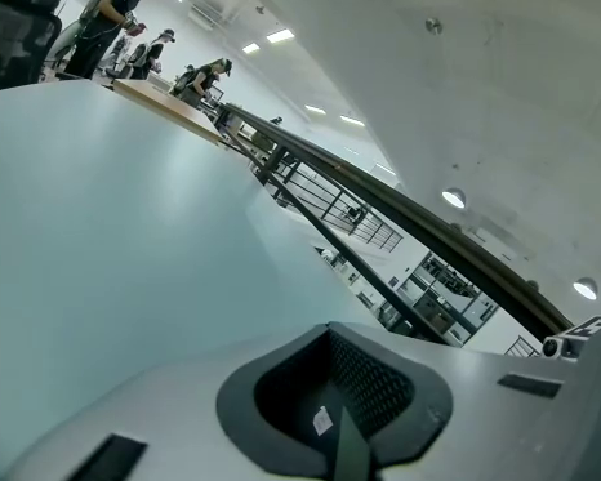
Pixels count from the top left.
<question>how far is it the surface at (396, 128) to the surface at (151, 249)
Measure in meters.</question>
<answer>4.38 metres</answer>
<question>camera-to-surface at (390, 70) minus camera-to-surface at (195, 293)? Measure in meters.</question>
<answer>2.00 metres</answer>
<question>Which is closer to where the photo was taken from, the surface at (151, 249) or the surface at (396, 128)?</question>
<answer>the surface at (151, 249)</answer>
<question>Tell me how far into the scene the surface at (415, 106) sits, measured from the camera. Measure in meters.</question>
<answer>2.78 metres</answer>
